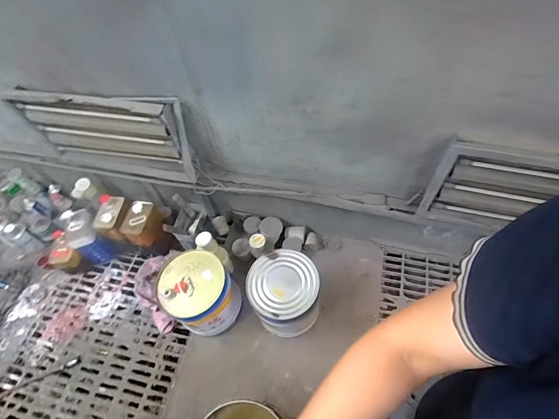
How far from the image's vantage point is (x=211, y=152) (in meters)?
1.467

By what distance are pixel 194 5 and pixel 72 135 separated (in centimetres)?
96.1

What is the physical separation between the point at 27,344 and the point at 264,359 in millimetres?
1234

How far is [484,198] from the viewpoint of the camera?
1.177 metres

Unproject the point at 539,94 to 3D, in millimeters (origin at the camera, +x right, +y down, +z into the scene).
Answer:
(743, -327, 903)

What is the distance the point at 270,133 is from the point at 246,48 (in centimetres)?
37.8

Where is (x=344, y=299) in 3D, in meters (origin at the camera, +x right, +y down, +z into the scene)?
(0.342, 0.473, 1.701)

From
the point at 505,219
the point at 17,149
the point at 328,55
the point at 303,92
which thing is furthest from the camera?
the point at 17,149

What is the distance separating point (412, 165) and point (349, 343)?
0.956 metres

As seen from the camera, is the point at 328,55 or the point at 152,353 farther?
the point at 152,353

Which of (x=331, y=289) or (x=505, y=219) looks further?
(x=331, y=289)

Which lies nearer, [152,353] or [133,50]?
[133,50]

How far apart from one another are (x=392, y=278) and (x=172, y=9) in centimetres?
155.5

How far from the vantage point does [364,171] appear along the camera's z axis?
4.428ft

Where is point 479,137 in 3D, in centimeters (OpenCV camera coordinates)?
(67.0, -24.2, 106.9)

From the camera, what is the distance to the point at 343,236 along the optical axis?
1860mm

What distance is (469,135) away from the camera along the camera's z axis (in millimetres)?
1078

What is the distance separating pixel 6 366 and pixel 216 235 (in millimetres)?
1208

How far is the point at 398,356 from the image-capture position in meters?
0.365

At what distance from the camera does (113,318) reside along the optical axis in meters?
1.738

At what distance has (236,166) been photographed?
4.954 ft

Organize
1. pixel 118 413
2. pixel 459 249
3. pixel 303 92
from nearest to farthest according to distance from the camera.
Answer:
pixel 303 92
pixel 118 413
pixel 459 249

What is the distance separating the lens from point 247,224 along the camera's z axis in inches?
72.73
